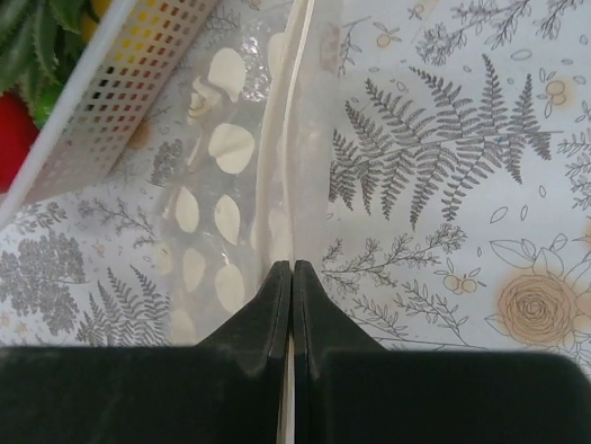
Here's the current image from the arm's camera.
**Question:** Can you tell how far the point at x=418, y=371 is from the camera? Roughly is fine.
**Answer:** approx. 0.03 m

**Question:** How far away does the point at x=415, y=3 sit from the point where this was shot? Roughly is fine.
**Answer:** approx. 0.27 m

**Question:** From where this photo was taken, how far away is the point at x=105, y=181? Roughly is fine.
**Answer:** approx. 0.41 m

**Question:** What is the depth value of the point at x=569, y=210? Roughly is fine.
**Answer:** approx. 0.24 m

